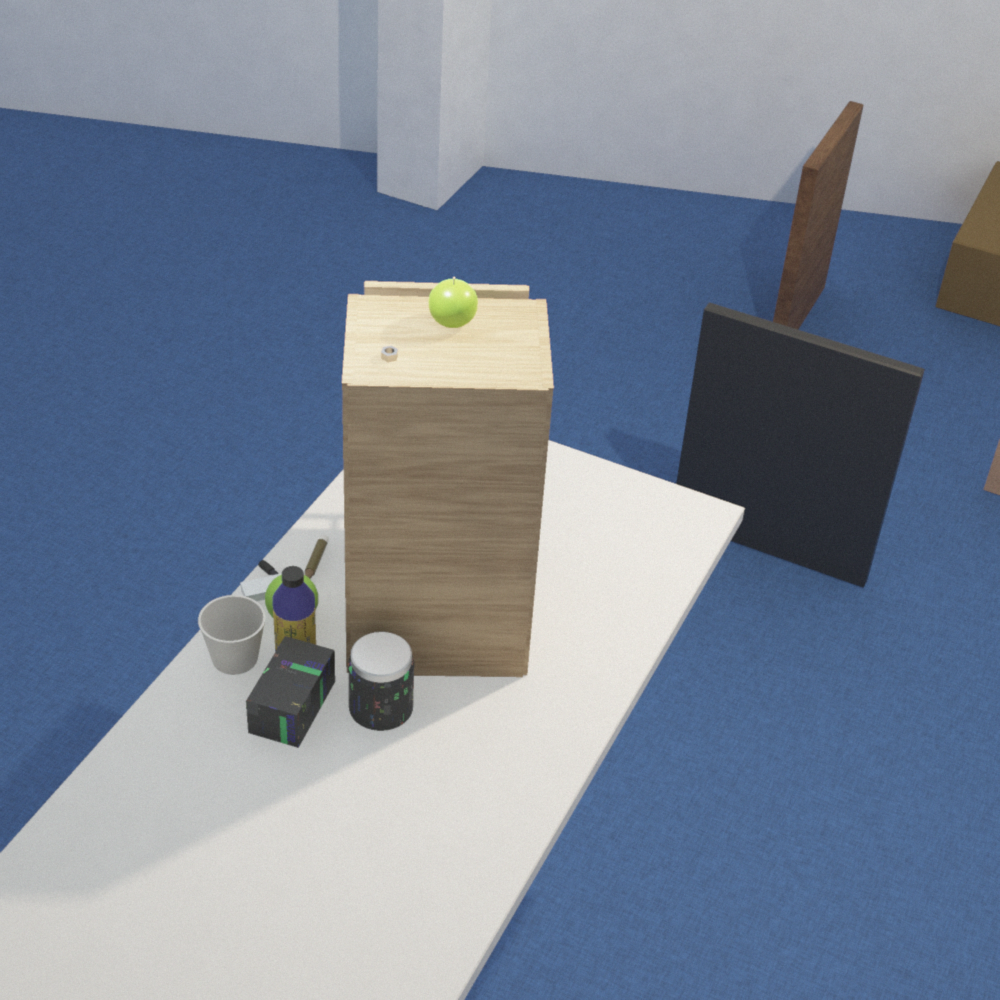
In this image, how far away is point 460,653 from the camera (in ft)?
7.58

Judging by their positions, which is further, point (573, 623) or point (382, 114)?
point (382, 114)

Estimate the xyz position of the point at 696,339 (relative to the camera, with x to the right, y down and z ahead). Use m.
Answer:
(0.528, -0.431, 4.492)

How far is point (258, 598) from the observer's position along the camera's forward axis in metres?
2.43

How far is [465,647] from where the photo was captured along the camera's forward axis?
230.2cm

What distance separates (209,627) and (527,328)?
2.060ft

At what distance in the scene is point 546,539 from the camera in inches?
100.91

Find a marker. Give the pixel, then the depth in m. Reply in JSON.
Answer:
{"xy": [316, 556], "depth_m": 2.486}

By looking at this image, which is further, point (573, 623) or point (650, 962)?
point (650, 962)

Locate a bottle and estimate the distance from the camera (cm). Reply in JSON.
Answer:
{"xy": [294, 608], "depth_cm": 226.5}

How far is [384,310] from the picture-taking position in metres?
2.12

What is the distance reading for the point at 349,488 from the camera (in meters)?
2.11

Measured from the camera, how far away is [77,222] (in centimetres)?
476.9

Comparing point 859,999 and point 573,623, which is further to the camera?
point 859,999

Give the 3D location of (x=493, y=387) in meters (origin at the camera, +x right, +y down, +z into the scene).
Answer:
(-0.008, -0.135, 2.009)

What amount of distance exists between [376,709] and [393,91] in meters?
2.89

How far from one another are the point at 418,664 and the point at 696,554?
0.50 metres

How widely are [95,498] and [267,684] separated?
5.908ft

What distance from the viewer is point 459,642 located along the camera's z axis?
2.29m
